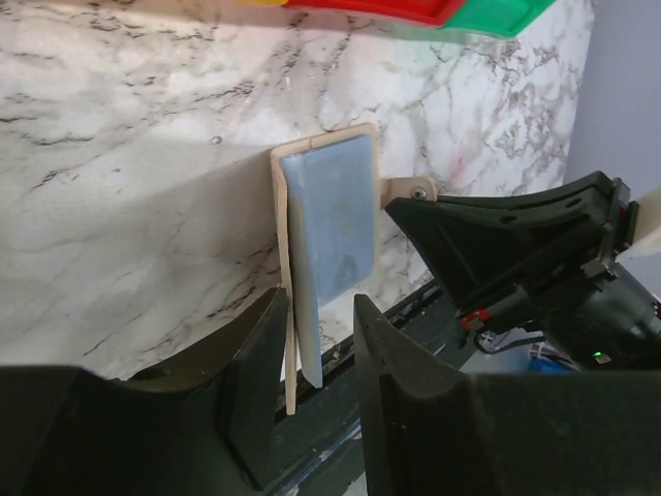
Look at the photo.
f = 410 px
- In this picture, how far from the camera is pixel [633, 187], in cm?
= 64.9
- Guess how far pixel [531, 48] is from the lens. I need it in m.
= 0.436
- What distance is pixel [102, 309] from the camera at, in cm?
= 15.9
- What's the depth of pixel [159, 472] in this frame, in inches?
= 2.0
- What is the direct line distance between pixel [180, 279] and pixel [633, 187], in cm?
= 73.6
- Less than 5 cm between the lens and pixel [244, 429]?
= No
